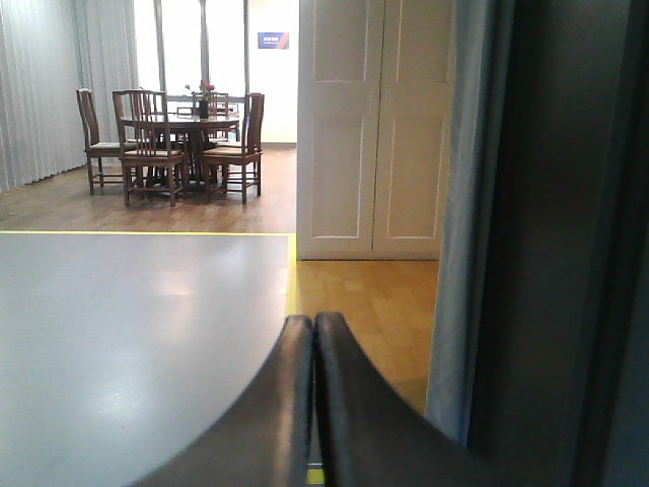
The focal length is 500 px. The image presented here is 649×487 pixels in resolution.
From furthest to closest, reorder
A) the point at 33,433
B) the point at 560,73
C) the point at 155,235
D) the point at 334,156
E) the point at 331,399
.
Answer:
the point at 155,235 → the point at 334,156 → the point at 33,433 → the point at 560,73 → the point at 331,399

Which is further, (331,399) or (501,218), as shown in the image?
(501,218)

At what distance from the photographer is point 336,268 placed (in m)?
2.879

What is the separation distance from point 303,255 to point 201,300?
71.4 cm

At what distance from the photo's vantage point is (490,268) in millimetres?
1196

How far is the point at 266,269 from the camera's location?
2.887 m

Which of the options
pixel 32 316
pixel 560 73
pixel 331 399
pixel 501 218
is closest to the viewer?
pixel 331 399

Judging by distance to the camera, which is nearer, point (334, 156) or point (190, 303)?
point (190, 303)

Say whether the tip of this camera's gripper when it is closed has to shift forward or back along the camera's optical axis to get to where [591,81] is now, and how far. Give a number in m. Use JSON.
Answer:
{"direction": "forward", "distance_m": 0.682}

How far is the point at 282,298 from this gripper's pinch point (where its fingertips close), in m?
2.412

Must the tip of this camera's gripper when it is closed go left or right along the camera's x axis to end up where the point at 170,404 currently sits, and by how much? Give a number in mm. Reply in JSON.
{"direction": "left", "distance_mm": 503}

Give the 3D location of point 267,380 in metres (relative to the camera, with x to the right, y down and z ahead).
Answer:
(-0.009, 0.027, 0.086)

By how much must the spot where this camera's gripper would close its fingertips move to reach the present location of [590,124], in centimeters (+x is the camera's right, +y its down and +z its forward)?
(43.9, -18.8, 68.7)

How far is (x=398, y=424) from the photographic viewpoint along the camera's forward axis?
7.1 centimetres

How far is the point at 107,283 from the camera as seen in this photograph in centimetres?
272.0

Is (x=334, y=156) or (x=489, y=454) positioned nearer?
(x=489, y=454)

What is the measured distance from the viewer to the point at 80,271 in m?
2.890

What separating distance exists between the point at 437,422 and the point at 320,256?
1.688 metres

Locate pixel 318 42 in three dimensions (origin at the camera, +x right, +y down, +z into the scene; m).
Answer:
(0.009, -0.960, 2.650)

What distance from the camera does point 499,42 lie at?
3.489 ft

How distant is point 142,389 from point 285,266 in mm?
1242

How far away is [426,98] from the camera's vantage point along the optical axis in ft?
9.005

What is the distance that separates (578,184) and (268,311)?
1.744m

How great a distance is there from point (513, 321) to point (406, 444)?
1.106m

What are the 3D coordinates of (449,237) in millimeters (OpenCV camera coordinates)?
(323, 38, 1215)

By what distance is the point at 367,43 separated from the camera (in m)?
2.663

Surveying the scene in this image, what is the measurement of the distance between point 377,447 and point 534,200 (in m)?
1.018
